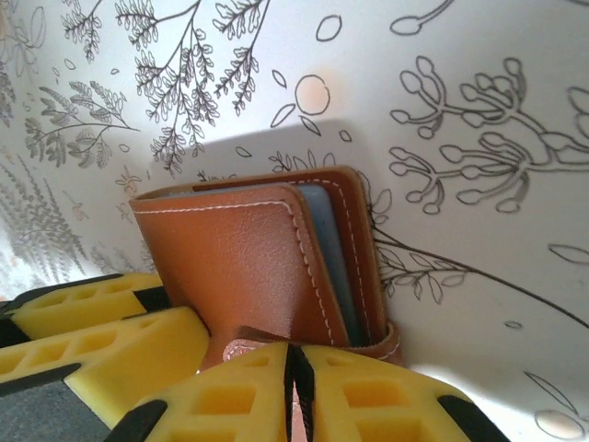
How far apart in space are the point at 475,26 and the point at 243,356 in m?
0.078

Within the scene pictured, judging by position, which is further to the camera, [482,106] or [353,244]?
[353,244]

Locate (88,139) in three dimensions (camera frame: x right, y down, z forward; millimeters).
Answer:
(-86, -34, 148)

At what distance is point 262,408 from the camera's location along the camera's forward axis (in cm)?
6.1

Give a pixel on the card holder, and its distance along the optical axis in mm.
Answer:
(235, 267), 96 mm

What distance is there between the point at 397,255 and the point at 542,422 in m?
0.048

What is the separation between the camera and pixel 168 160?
121 mm

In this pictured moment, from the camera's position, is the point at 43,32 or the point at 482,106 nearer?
the point at 482,106

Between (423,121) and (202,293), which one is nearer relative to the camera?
(423,121)

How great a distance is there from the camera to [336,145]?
0.268 feet

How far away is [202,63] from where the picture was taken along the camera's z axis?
95mm

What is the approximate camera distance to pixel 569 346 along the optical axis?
69 millimetres

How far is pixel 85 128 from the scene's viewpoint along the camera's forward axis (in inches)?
5.73

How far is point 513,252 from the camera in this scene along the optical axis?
0.068 meters

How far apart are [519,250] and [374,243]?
0.098ft

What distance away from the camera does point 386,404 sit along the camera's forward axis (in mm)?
72

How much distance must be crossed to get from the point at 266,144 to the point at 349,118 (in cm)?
2.5

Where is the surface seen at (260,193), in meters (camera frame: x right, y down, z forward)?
(-0.008, -0.006, 0.079)

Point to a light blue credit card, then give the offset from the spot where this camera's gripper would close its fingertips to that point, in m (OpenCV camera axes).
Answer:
[324, 247], offset (0.005, -0.030, -0.012)
